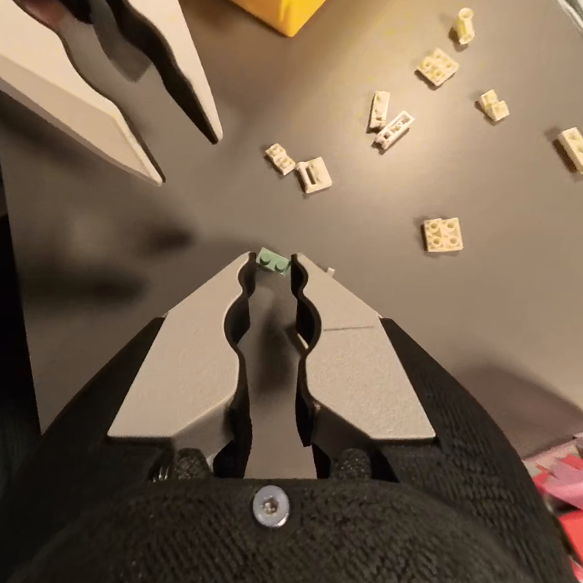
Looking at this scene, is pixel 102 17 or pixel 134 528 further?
pixel 102 17

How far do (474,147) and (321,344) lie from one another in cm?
15.5

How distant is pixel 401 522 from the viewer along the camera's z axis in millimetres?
50

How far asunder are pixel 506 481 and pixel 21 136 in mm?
248

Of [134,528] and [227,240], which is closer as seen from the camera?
[134,528]

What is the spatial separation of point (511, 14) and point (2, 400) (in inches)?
15.08

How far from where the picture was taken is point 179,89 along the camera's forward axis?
0.384 feet

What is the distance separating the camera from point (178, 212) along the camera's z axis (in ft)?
0.535

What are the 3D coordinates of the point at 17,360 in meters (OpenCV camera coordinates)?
(-0.188, 0.047, 0.208)

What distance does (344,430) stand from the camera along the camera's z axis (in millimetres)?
68

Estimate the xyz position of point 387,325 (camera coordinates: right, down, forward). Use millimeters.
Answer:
(27, 10, 95)

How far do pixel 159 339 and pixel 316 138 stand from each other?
139mm

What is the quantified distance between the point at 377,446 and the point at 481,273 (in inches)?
5.15

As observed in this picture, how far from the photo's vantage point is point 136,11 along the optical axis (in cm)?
10.3

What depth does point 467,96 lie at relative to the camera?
0.591 ft

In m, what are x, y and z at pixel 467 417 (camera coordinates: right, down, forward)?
(0.037, 0.026, 0.070)

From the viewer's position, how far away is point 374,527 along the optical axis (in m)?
0.049

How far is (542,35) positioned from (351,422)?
0.250 meters

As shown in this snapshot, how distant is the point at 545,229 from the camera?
16.8cm

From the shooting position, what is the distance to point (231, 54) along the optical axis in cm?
18.0
